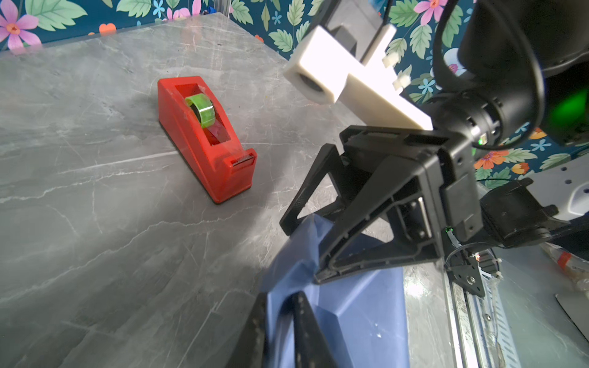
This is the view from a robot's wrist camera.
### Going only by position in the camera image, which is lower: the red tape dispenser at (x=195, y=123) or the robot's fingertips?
the robot's fingertips

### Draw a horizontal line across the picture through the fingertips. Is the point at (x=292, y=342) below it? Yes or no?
yes

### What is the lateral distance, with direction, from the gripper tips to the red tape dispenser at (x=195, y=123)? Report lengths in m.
0.101 m to the left

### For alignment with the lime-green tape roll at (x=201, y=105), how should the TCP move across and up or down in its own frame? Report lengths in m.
0.095 m to the left, 0.057 m up

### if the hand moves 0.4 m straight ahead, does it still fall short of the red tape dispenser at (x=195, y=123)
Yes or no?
no

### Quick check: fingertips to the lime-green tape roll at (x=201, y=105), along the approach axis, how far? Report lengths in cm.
20.2 cm

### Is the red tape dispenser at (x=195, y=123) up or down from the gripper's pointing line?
up

